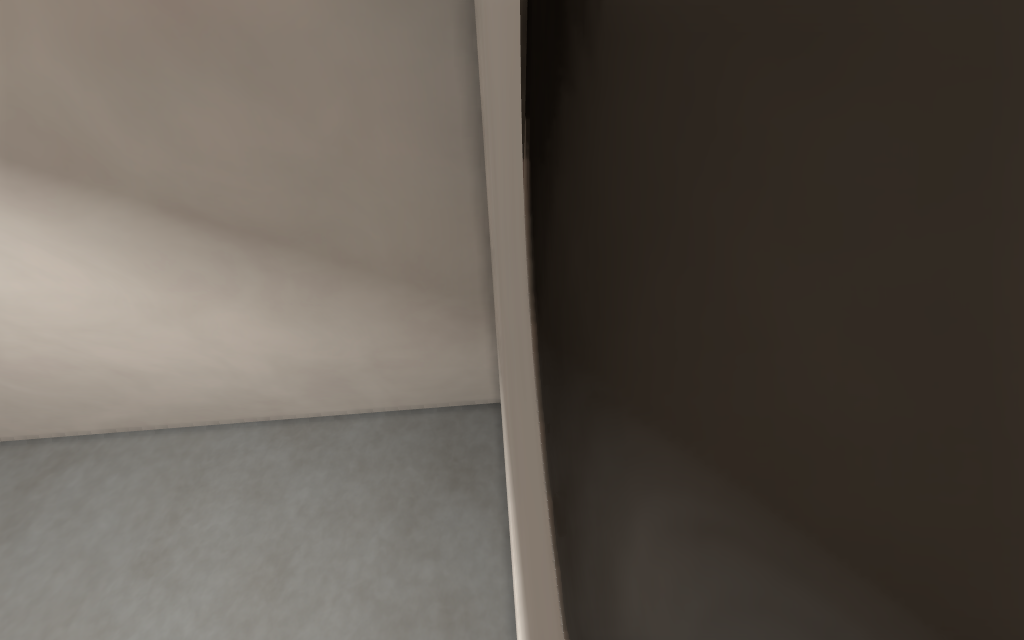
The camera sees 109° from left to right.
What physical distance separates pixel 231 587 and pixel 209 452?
1.930ft

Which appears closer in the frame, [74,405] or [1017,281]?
[1017,281]

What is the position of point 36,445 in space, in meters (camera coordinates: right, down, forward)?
(-2.151, 0.568, 1.665)

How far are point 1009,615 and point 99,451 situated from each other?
255.7 centimetres

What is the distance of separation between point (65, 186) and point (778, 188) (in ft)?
4.17

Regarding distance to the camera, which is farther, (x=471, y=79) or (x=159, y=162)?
(x=159, y=162)

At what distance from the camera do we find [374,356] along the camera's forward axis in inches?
54.77

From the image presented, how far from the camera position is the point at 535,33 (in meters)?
0.63

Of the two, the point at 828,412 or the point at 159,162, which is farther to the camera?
the point at 159,162

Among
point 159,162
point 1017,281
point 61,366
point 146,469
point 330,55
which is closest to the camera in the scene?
point 1017,281

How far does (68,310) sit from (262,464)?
34.28 inches

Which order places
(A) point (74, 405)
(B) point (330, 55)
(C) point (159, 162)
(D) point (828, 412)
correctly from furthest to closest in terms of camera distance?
1. (A) point (74, 405)
2. (C) point (159, 162)
3. (B) point (330, 55)
4. (D) point (828, 412)

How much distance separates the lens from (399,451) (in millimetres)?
1639

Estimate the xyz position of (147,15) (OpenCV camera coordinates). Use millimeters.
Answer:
(-585, -489, 591)

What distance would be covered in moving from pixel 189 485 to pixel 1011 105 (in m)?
2.21

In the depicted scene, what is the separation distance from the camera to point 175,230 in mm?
900

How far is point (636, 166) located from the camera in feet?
0.81

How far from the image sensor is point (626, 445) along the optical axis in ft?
1.00

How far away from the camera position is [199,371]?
1.37 metres

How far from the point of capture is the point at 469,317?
4.119ft

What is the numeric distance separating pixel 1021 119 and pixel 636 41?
8.52 inches

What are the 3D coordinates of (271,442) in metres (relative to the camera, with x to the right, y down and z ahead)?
(-1.090, 0.555, 1.668)

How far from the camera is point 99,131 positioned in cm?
71.6
